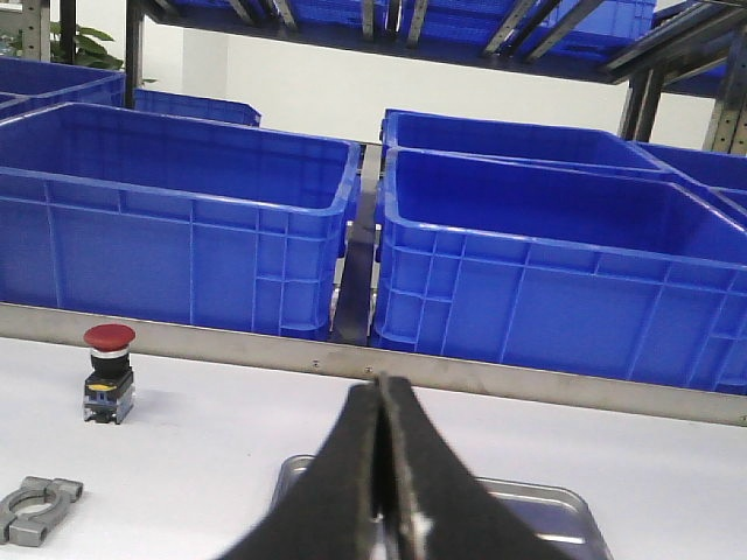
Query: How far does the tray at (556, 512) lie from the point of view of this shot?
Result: 43.7 centimetres.
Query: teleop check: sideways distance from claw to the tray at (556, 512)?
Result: Right 13.5 centimetres.
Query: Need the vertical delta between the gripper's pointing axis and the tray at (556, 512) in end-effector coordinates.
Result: Down 25.6 centimetres.
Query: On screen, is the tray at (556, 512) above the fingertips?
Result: No.
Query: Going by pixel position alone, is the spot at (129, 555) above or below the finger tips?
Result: Below.
